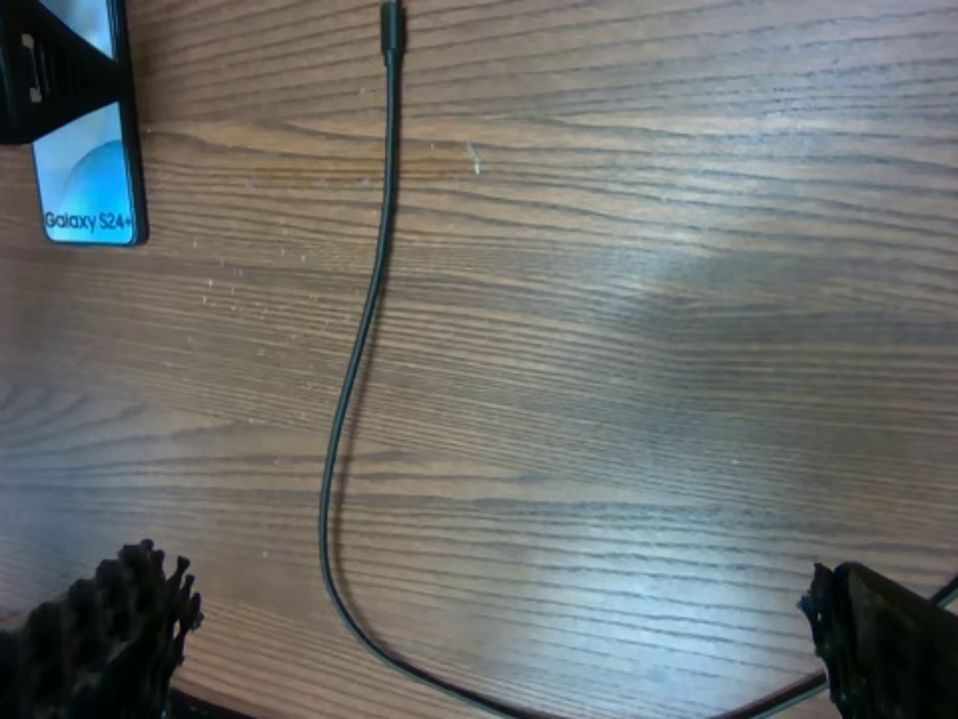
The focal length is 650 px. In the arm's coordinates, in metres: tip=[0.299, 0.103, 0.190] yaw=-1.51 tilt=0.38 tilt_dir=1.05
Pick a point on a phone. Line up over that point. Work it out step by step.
Phone: at (88, 168)
Spot straight below the gripper: (660, 340)
Error right in the picture ≈ -0.316 m
Error up in the picture ≈ 0.077 m
Picture right, in the arm's axes = (cos(yaw), sin(yaw)) = (cos(-1.51), sin(-1.51)) = (0.061, -0.998)
Picture up, in the arm's axes = (-sin(yaw), cos(yaw)) = (0.998, 0.061)
Move = error right * picture right + error up * picture up = -0.316 * (0.061, -0.998) + 0.077 * (0.998, 0.061) = (0.058, 0.320) m
New position = tip + move = (0.299, 0.103) + (0.058, 0.320) = (0.357, 0.423) m
Length of the move = sqrt(0.058^2 + 0.320^2) = 0.325 m
Already lined up (within 0.02 m)? 0.325 >= 0.02, so no
